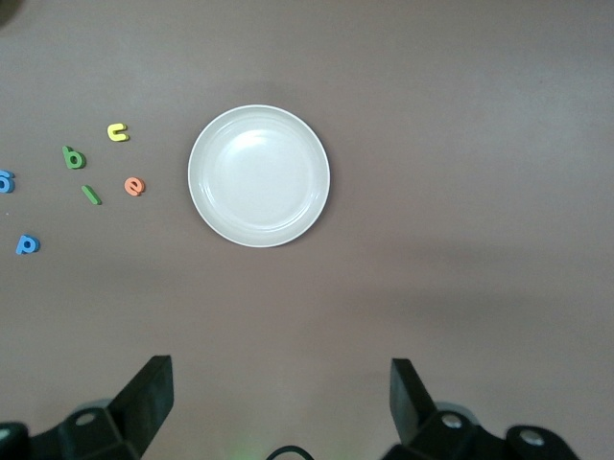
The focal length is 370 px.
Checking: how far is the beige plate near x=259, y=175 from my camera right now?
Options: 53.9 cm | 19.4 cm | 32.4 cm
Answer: 53.9 cm
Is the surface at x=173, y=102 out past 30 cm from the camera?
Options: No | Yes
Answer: Yes
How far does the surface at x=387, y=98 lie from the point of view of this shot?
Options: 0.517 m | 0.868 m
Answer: 0.517 m
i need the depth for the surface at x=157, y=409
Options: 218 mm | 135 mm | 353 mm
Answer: 135 mm
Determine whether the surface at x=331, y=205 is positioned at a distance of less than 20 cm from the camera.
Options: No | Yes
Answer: No
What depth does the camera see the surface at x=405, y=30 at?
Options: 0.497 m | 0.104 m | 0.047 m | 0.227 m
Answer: 0.497 m
